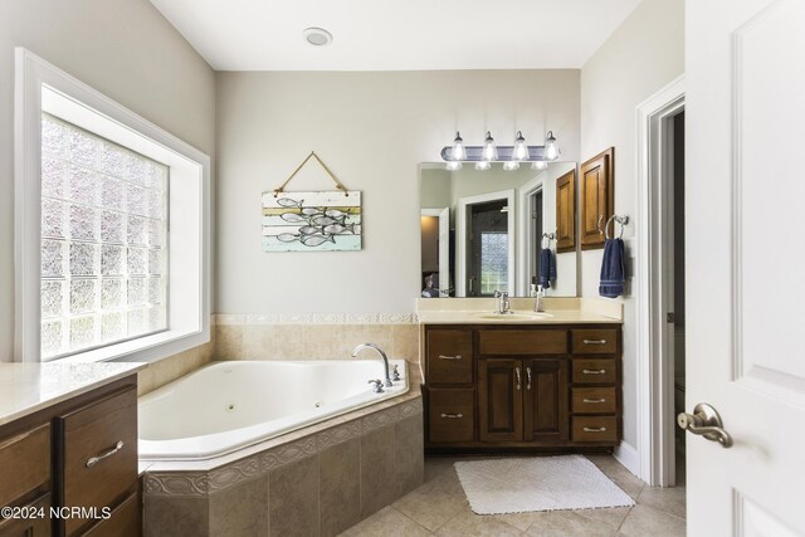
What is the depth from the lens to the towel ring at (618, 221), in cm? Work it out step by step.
Edges: (597, 223), (629, 223)
Real size parallel to the image plane ~ 18.4 cm
Size in pixels = 629 - 597 = 32 px
Focal length ~ 380 px
Depth = focal length * real size / size in pixels = 380 * 18.4 / 32 = 218.5 cm
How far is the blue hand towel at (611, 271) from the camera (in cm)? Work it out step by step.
Edges: (614, 237), (611, 298)
Real size parallel to the image plane ~ 34.6 cm
Size in pixels = sqrt((614 - 611)**2 + (298 - 237)**2) = 61 px
Depth = focal length * real size / size in pixels = 380 * 34.6 / 61 = 215.5 cm
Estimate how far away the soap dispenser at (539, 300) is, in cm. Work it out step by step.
Edges: (539, 284), (538, 312)
Real size parallel to the image plane ~ 20.2 cm
Size in pixels = sqrt((539 - 538)**2 + (312 - 284)**2) = 28 px
Depth = focal length * real size / size in pixels = 380 * 20.2 / 28 = 274.1 cm
